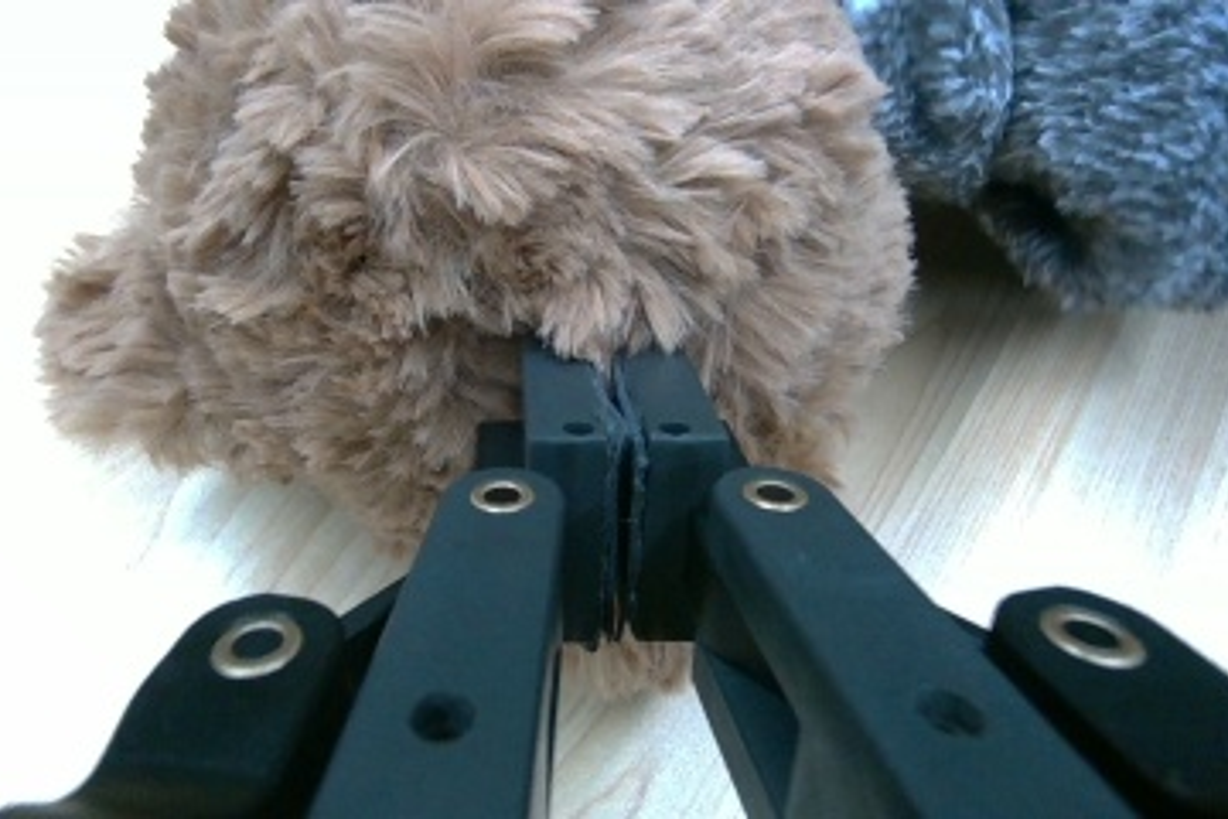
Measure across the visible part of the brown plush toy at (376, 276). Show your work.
Physical span ≈ 16.2 cm
Opposite edges: (56, 276), (909, 276)
Span in the image = 909 - 56 = 853 px
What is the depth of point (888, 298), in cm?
13.0
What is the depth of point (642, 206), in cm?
10.0
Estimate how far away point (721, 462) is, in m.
0.08
